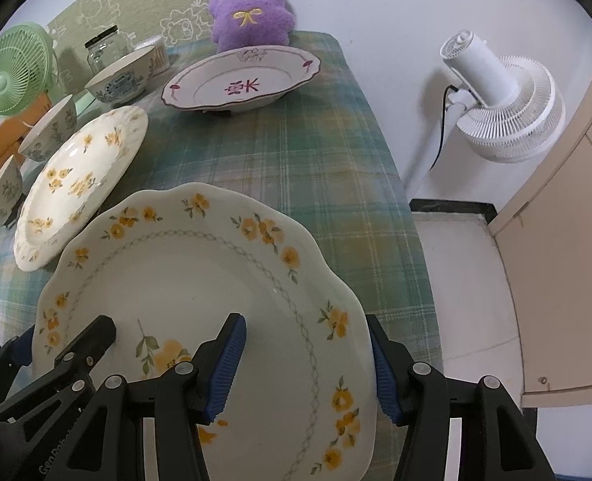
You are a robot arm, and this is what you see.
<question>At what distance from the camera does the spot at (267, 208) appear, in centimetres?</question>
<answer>The spot at (267, 208) sits about 12.1 cm away.</answer>
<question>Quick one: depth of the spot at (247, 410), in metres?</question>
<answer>0.099 m from the camera.</answer>
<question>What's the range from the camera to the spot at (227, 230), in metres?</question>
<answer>Roughly 0.131 m.</answer>
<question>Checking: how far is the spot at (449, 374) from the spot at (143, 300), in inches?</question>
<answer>Around 37.7 in, point to point.</answer>
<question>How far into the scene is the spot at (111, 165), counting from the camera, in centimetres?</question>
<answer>Depth: 15.4 cm.</answer>
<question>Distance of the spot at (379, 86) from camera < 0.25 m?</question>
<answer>No</answer>
